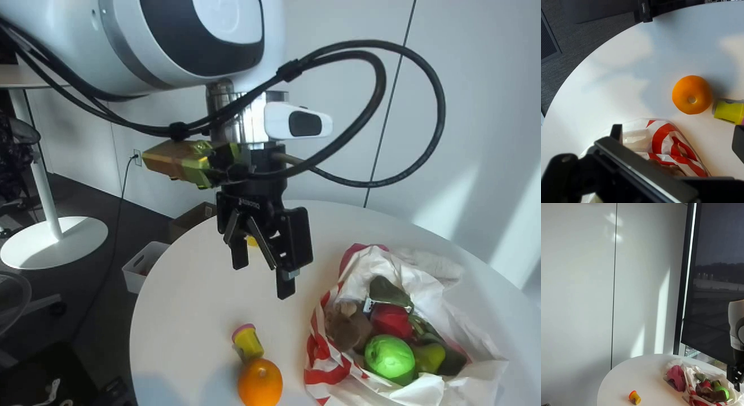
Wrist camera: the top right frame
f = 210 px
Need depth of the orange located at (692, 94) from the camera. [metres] 0.382
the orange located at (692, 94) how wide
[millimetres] 73
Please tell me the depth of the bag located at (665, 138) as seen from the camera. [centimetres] 41.5
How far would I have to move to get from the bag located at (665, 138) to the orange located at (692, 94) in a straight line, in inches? 4.1
